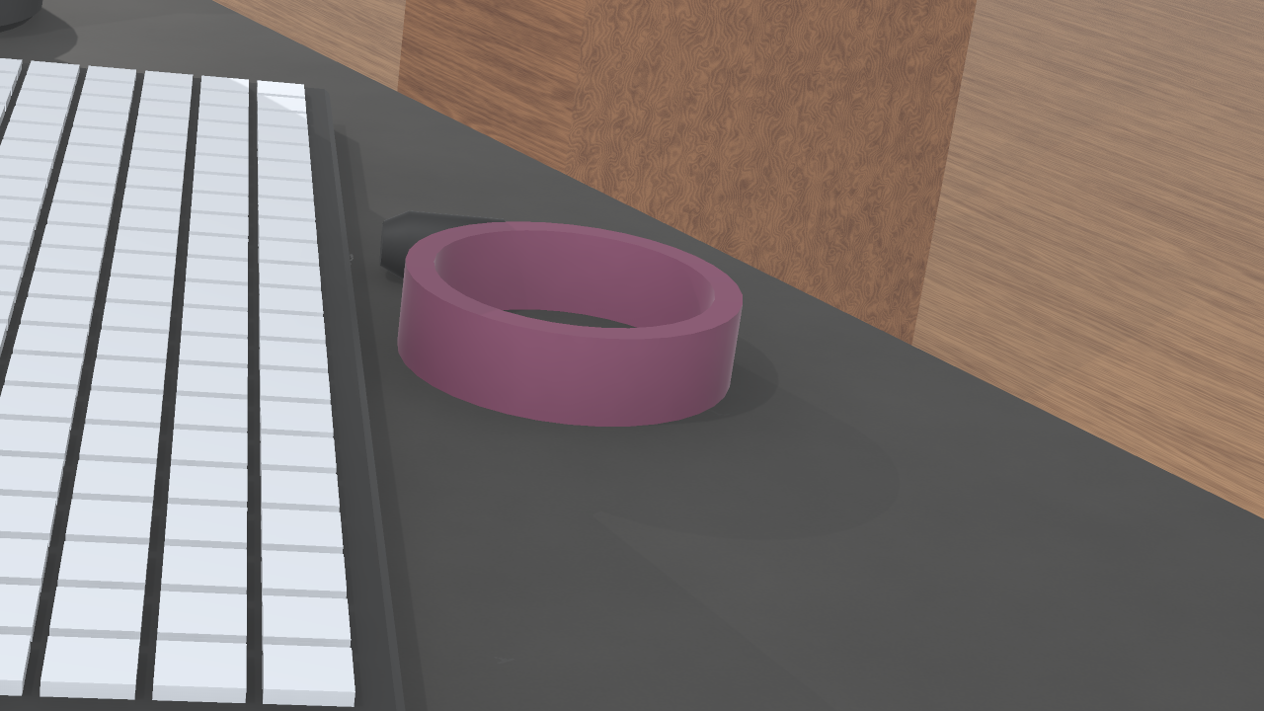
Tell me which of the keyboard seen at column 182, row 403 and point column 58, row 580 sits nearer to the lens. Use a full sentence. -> Of the keyboard seen at column 182, row 403 and point column 58, row 580, the one in front from the camera's view is point column 58, row 580.
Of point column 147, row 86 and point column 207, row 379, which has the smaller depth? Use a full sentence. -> Of point column 147, row 86 and point column 207, row 379, the shallower in depth is point column 207, row 379.
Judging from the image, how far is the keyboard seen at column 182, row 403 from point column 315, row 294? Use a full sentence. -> Point column 315, row 294 lies at a distance from the keyboard seen at column 182, row 403 of about 8.4 centimetres.
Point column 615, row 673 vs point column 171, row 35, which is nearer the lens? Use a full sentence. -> Of point column 615, row 673 and point column 171, row 35, nearest the camera position is point column 615, row 673.
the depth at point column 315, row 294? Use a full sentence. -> The distance between the lens and point column 315, row 294 is 57.8 centimetres.
